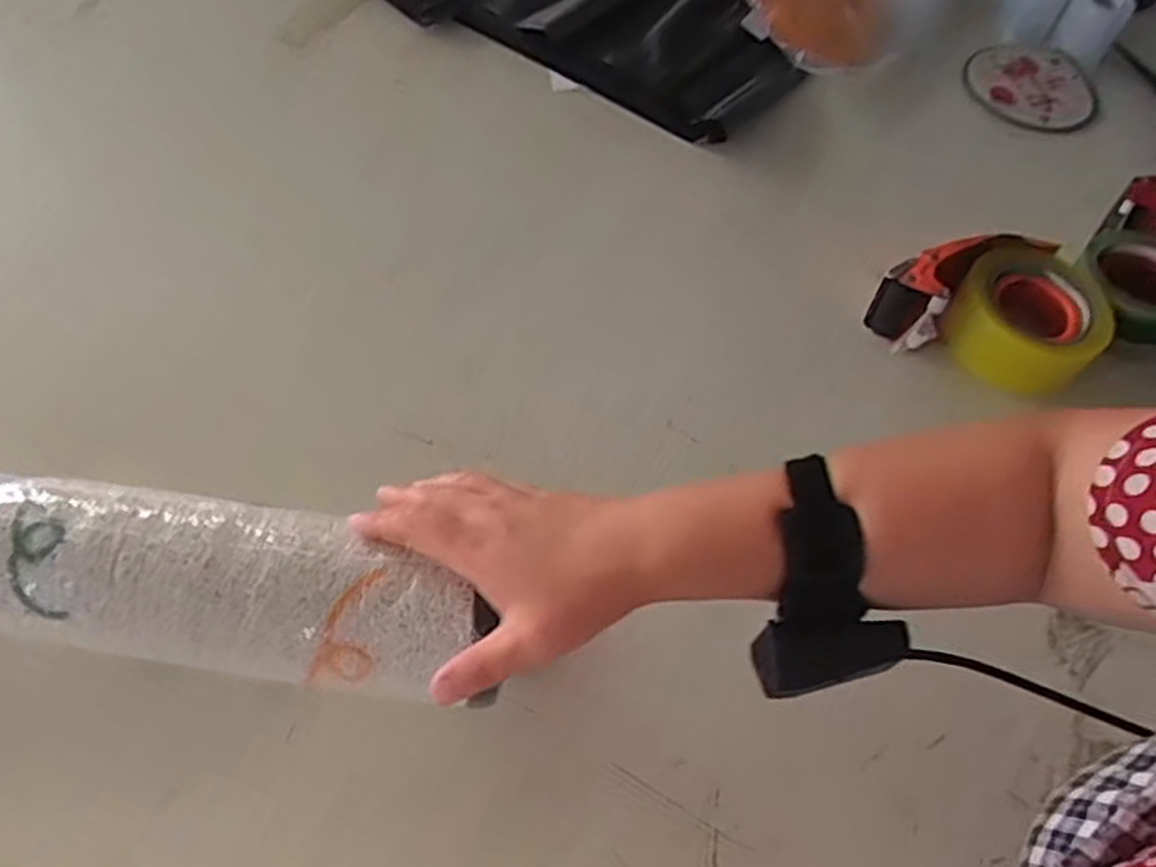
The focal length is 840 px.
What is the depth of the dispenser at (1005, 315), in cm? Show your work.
Opposite edges: (890, 268), (1108, 347)
Real span: about 18.2 cm
Apparent span = sqrt((1108 - 890)^2 + (347 - 268)^2) = 232 px
Distance = focal length * real span / apparent span = 840 * 18.2 / 232 = 65.9 cm
